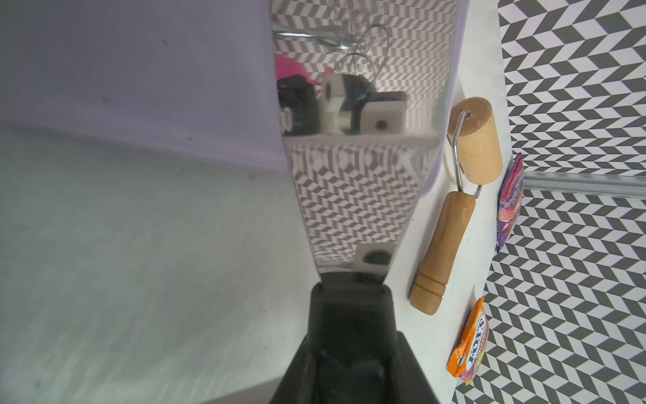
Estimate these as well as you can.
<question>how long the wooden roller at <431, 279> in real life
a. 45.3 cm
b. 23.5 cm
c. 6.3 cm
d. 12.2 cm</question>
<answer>d</answer>
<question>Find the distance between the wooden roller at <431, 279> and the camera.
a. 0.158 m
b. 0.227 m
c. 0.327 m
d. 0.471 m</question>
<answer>b</answer>
